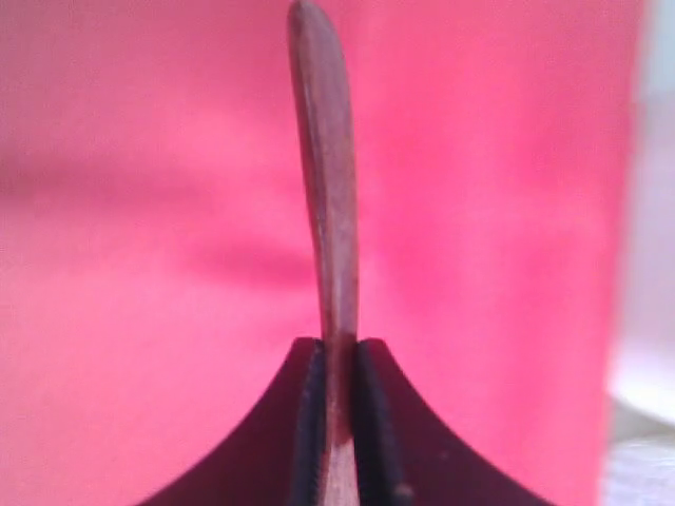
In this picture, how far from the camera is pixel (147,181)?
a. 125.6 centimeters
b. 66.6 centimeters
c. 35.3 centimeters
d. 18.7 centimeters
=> d
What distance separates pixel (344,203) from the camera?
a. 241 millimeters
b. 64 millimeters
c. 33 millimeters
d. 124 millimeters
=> d
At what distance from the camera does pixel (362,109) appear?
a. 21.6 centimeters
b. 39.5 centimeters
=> a
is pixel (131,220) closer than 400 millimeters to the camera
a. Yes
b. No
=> a
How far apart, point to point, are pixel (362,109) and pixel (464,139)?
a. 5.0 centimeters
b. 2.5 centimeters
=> a
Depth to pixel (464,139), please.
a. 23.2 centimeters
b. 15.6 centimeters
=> a
